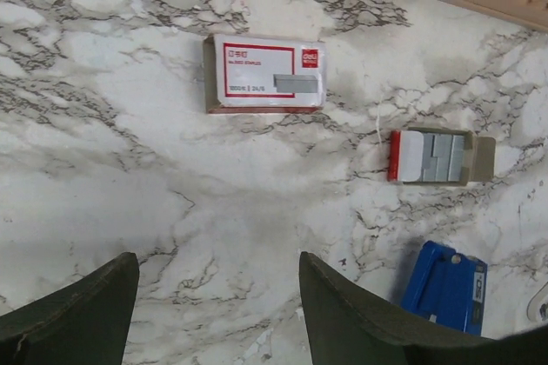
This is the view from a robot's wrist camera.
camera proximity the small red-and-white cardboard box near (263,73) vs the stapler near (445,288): small red-and-white cardboard box
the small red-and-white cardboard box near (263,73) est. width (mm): 38
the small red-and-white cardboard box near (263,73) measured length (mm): 69
